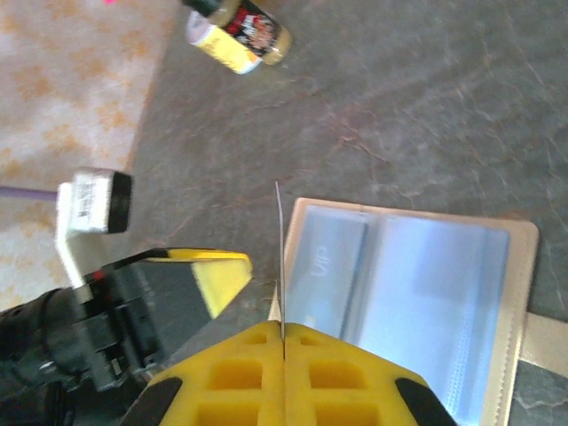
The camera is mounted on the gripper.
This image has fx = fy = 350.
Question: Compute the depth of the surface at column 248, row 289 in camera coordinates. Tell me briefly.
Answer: Somewhere near 0.30 m.

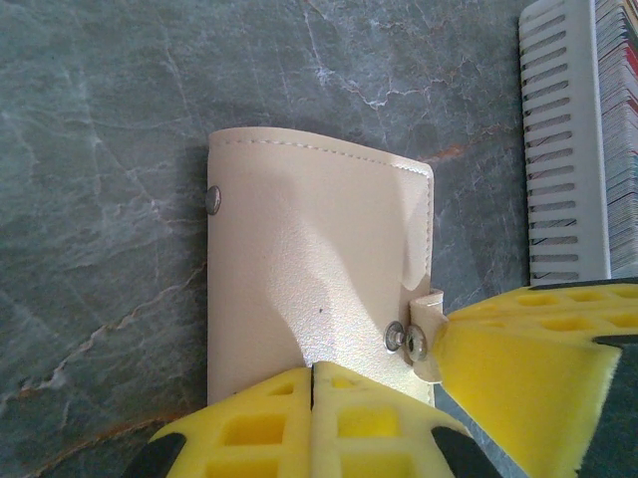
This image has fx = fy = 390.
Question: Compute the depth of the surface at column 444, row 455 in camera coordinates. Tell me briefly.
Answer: Somewhere near 0.06 m.

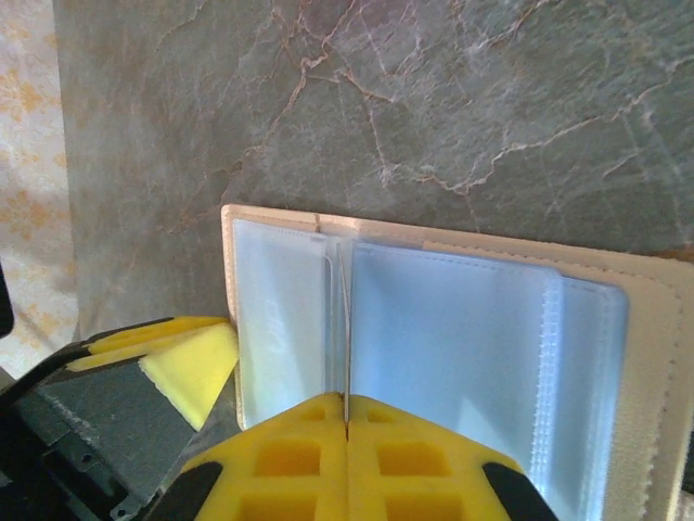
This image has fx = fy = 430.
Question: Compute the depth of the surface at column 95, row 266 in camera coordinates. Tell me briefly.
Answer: Somewhere near 0.40 m.

